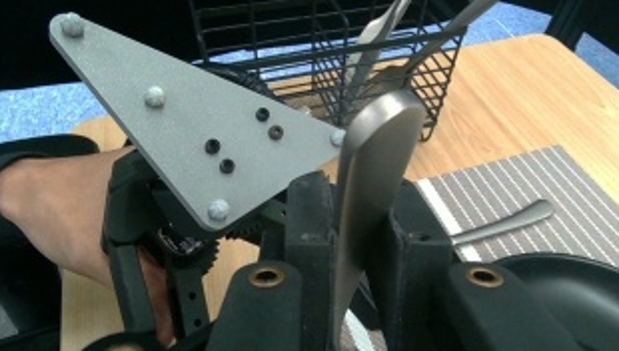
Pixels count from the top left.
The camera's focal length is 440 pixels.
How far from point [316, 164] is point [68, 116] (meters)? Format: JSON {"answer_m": 1.464}
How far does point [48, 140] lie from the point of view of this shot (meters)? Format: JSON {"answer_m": 0.400}
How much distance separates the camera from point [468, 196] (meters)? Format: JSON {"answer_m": 0.393}
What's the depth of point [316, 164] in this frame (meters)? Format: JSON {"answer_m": 0.144}
